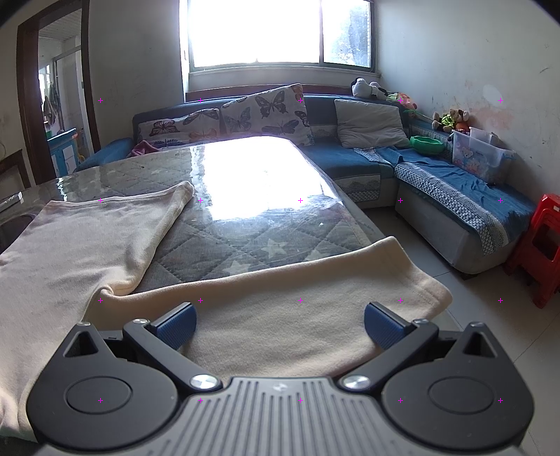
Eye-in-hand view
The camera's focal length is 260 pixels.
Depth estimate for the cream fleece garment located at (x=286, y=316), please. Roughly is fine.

16cm

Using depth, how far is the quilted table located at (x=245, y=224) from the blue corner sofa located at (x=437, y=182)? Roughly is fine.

135cm

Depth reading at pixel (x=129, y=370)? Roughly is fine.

5cm

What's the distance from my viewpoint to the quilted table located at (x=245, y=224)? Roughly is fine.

26cm

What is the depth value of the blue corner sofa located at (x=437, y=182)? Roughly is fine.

121cm

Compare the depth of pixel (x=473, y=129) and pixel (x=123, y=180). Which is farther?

Pixel (x=473, y=129)

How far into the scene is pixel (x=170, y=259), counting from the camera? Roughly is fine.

22cm

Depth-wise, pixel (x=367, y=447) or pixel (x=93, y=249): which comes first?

Pixel (x=367, y=447)

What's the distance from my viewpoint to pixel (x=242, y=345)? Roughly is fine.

14cm

